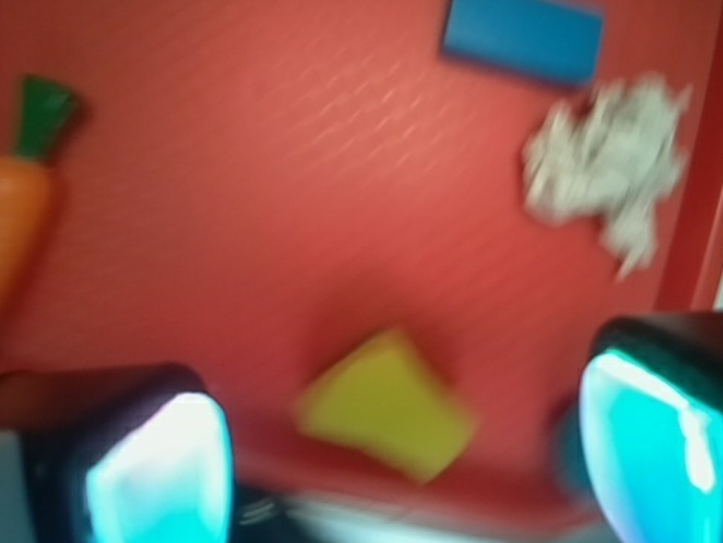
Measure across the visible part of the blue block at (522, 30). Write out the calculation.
Actual span: about 6.2 cm
Edges: (449, 11), (597, 51)
Span in the image = sqrt((597 - 449)^2 + (51 - 11)^2) = 153 px
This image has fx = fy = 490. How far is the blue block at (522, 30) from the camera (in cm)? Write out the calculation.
Distance = focal length * actual span / span in the image = 490 * 6.2 / 153 = 19.9 cm
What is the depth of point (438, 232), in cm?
20.5
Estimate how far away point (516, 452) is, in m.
0.21
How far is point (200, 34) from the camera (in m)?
0.19
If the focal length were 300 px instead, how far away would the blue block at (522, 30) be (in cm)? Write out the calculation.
Distance = focal length * actual span / span in the image = 300 * 6.2 / 153 = 12.2 cm
